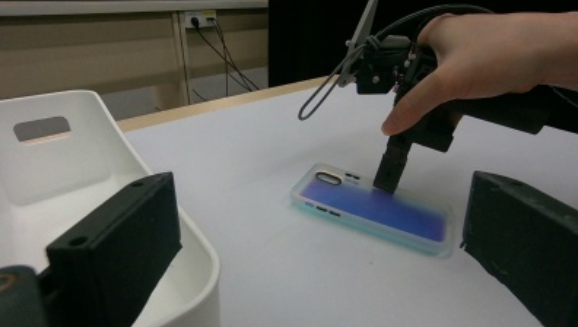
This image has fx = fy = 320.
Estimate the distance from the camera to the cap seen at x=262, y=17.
I can't tell, because I don't see any cap.
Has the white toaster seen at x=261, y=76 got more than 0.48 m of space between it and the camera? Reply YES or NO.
I don't see the white toaster anywhere in the frame.
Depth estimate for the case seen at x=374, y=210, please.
0.307 m
